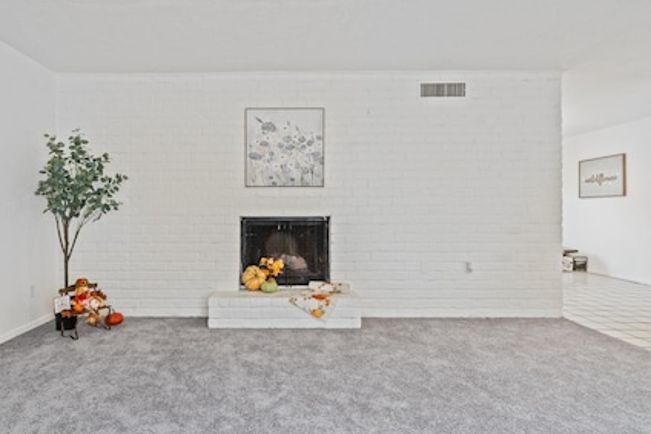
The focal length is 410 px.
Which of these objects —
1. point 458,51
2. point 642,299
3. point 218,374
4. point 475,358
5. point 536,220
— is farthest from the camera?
point 642,299

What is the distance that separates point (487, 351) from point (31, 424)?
3.10 meters

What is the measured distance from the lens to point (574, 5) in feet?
9.79

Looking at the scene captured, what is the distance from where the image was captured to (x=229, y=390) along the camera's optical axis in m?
2.49

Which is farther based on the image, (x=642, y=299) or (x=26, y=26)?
(x=642, y=299)

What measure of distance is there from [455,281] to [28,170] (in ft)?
14.2

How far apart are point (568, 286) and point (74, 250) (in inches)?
265

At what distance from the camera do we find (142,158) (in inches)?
163

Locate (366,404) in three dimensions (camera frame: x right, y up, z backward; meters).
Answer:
(0.22, -1.06, -2.40)

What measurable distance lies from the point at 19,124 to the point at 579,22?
15.4 ft

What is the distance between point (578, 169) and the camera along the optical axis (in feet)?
27.0

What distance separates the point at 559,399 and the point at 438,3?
8.54ft

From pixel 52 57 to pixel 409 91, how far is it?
3512 mm

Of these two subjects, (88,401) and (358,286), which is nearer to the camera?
(88,401)

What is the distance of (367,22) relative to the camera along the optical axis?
122 inches

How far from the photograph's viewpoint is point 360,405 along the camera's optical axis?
7.79 feet

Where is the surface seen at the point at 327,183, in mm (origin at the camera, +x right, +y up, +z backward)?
(0, 362, -4369)

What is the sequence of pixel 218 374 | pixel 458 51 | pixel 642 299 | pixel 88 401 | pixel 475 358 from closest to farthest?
pixel 88 401
pixel 218 374
pixel 475 358
pixel 458 51
pixel 642 299

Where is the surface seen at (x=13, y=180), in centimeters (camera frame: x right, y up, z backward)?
(-274, 32, -330)

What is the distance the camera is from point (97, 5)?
263cm

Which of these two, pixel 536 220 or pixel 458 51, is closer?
pixel 458 51

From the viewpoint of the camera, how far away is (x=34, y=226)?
3.60 m

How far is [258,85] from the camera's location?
4.25 meters
